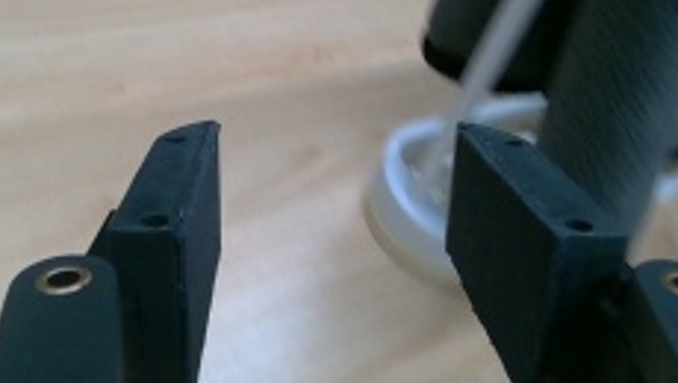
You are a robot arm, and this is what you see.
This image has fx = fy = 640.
Question: Let me know the depth of the surface at x=570, y=89.
a: 165 mm b: 320 mm
Answer: a

Question: When you look at this picture and think about how far things are from the camera, which would you say is nearer, the surface at x=620, y=125 or the surface at x=605, y=331?
a: the surface at x=620, y=125 b: the surface at x=605, y=331
Answer: b

Question: I'm wondering how far the surface at x=570, y=89 is from the surface at x=620, y=125.
Answer: 14 mm

Question: From the camera, how far is the surface at x=579, y=275?
a: 123 mm b: 75 mm
Answer: b

Question: Find the depth of the surface at x=346, y=27.
a: 203 mm b: 354 mm c: 1072 mm d: 616 mm
Answer: b

